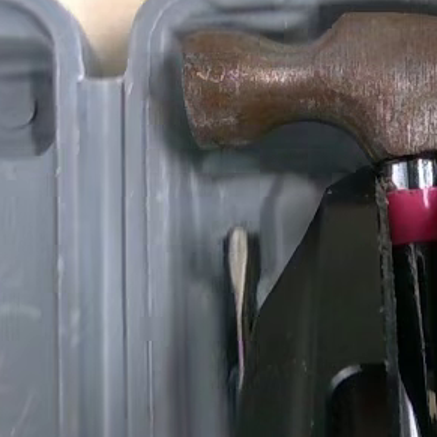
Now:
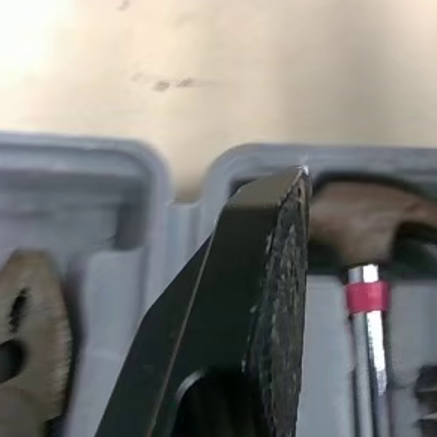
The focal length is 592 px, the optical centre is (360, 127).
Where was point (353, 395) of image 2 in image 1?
hidden
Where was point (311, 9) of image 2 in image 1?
out of view
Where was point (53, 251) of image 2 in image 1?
out of view
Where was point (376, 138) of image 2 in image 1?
out of view
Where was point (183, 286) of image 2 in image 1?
on the gripper
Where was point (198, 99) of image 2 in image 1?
out of view
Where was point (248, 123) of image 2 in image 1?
out of view
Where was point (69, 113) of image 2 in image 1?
out of view
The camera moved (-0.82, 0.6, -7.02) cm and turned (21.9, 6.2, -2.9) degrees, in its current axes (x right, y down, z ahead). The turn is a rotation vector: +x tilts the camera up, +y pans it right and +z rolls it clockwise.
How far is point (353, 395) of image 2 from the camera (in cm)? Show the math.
Match in image 1: hidden, so can't triangulate
Depth ~ 15.3 cm
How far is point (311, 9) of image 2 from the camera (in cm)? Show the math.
Match in image 1: out of view, so can't triangulate
Depth ~ 23.1 cm
